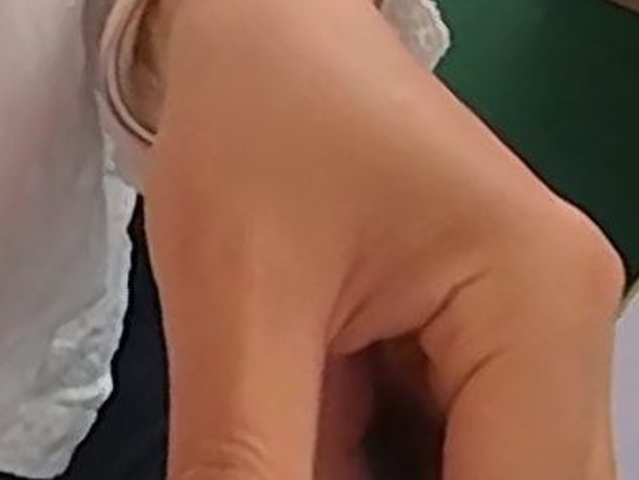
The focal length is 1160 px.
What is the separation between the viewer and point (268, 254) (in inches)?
6.72

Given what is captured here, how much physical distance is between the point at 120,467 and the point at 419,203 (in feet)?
1.260

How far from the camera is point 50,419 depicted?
1.513 feet

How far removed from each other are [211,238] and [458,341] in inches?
1.57

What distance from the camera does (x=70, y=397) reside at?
47.1 centimetres

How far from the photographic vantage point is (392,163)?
0.183m

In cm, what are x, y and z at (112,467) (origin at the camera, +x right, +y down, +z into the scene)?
(-9.5, 10.4, 52.7)

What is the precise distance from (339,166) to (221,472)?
5.4 cm

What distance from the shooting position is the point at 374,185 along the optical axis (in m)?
0.181

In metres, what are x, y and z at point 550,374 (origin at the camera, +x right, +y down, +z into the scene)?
(0.033, 0.019, 0.165)

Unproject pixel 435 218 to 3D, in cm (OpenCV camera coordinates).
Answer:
(1.8, -0.3, 17.6)

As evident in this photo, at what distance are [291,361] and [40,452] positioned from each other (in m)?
0.320

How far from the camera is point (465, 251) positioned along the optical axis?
16.9 centimetres

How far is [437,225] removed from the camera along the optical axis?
0.577 ft

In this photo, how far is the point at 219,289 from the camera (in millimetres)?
170

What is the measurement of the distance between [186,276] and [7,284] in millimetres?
100

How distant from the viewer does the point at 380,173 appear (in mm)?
182
